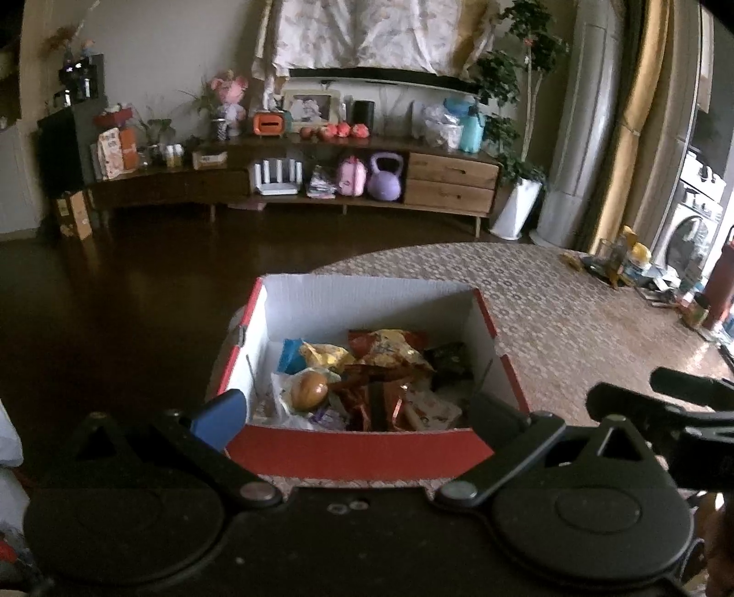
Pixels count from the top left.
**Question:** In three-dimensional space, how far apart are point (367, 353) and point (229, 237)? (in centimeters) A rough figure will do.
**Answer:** 155 centimeters

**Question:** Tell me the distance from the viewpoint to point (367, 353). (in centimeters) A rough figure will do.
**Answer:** 42 centimeters

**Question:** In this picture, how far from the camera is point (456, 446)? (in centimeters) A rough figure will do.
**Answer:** 27 centimeters

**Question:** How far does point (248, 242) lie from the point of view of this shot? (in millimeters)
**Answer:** 1679 millimeters

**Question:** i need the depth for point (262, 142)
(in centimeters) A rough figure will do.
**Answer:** 160 centimeters

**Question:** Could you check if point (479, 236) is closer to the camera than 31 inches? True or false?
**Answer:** false

